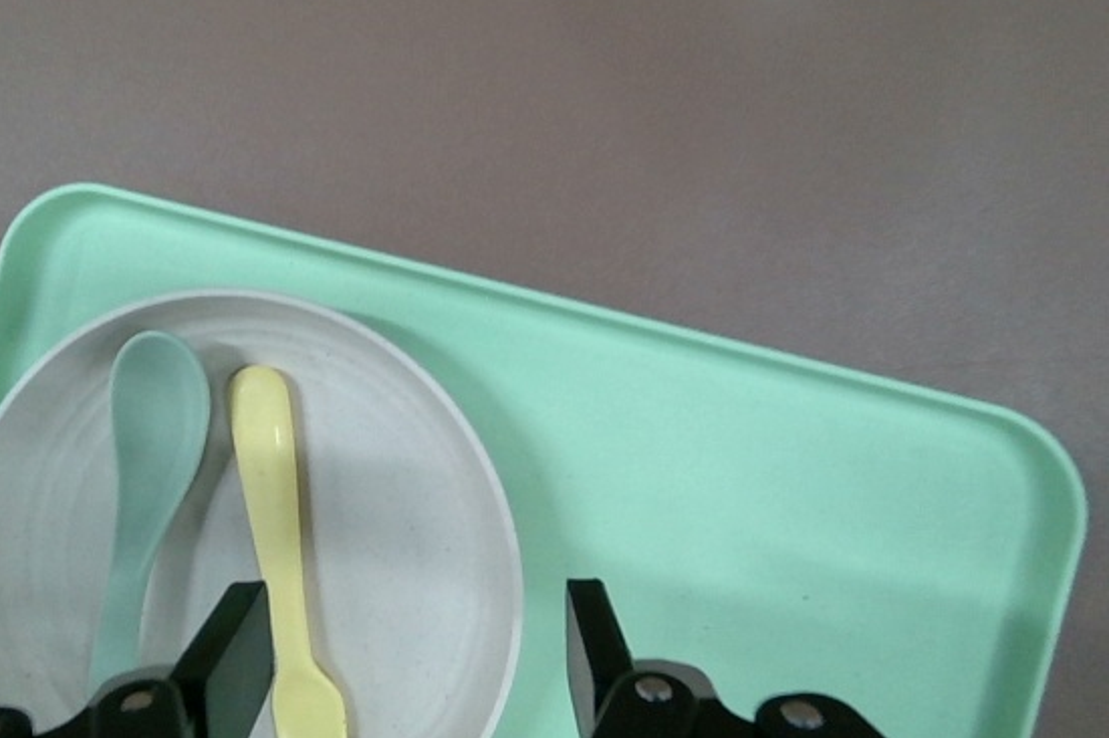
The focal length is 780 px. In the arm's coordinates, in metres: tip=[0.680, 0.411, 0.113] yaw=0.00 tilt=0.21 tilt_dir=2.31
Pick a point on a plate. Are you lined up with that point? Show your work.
Plate: pixel (412, 561)
Going straight down, the gripper lands at: (475, 519)
Error right in the picture ≈ -0.024 m
Error up in the picture ≈ -0.016 m
Picture right, in the arm's axes = (cos(yaw), sin(yaw)) = (cos(0.00), sin(0.00)) = (1.000, 0.000)
Picture up, in the arm's axes = (-sin(yaw), cos(yaw)) = (0.000, 1.000)
Move = error right × picture right + error up × picture up = -0.024 × (1.000, 0.000) + (-0.016) × (0.000, 1.000) = (-0.024, -0.016) m
Goal = tip + move = (0.680, 0.411) + (-0.024, -0.016) = (0.656, 0.395) m
Distance to move = √((-0.024)² + (-0.016)²) = 0.029 m
Lined up (within 0.02 m)? 0.029 ≥ 0.02, so no
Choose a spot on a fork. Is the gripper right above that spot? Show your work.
Fork: pixel (309, 706)
Going straight down, the gripper lands at: (475, 519)
Error right in the picture ≈ -0.059 m
Error up in the picture ≈ -0.065 m
Picture right, in the arm's axes = (cos(yaw), sin(yaw)) = (cos(0.00), sin(0.00)) = (1.000, 0.000)
Picture up, in the arm's axes = (-sin(yaw), cos(yaw)) = (0.000, 1.000)
Move = error right × picture right + error up × picture up = -0.059 × (1.000, 0.000) + (-0.065) × (0.000, 1.000) = (-0.059, -0.065) m
Goal = tip + move = (0.680, 0.411) + (-0.059, -0.065) = (0.621, 0.346) m
Distance to move = √((-0.059)² + (-0.065)²) = 0.088 m
Lined up (within 0.02 m)? 0.088 ≥ 0.02, so no
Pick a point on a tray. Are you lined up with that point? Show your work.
Tray: pixel (797, 525)
Going straight down, the gripper lands at: (475, 519)
Error right in the picture ≈ 0.106 m
Error up in the picture ≈ -0.003 m
Picture right, in the arm's axes = (cos(yaw), sin(yaw)) = (cos(0.00), sin(0.00)) = (1.000, 0.000)
Picture up, in the arm's axes = (-sin(yaw), cos(yaw)) = (0.000, 1.000)
Move = error right × picture right + error up × picture up = 0.106 × (1.000, 0.000) + (-0.003) × (0.000, 1.000) = (0.106, -0.003) m
Goal = tip + move = (0.680, 0.411) + (0.106, -0.003) = (0.786, 0.408) m
Distance to move = √(0.106² + (-0.003)²) = 0.106 m
Lined up (within 0.02 m)? 0.106 ≥ 0.02, so no
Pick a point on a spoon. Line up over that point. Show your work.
Spoon: pixel (162, 404)
Going straight down, the gripper lands at: (475, 519)
Error right in the picture ≈ -0.110 m
Error up in the picture ≈ 0.040 m
Picture right, in the arm's axes = (cos(yaw), sin(yaw)) = (cos(0.00), sin(0.00)) = (1.000, 0.000)
Picture up, in the arm's axes = (-sin(yaw), cos(yaw)) = (0.000, 1.000)
Move = error right × picture right + error up × picture up = -0.110 × (1.000, 0.000) + 0.040 × (0.000, 1.000) = (-0.110, 0.040) m
Goal = tip + move = (0.680, 0.411) + (-0.110, 0.040) = (0.570, 0.451) m
Distance to move = √((-0.110)² + 0.040²) = 0.117 m
Lined up before the move (within 0.02 m)? 0.117 ≥ 0.02, so no
